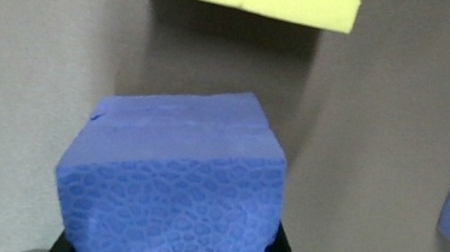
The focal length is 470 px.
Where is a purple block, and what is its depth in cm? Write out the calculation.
Pixel: (172, 179)
Endpoints: (64, 225), (278, 222)
Size in the image = sqrt((278 - 64)**2 + (225 - 222)**2) = 214 px
Physical size ~ 5.6 cm
Depth = focal length * physical size / size in the image = 470 * 5.6 / 214 = 12.3 cm
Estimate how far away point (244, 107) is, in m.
0.160
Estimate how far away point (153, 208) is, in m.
0.122
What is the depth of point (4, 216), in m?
0.196
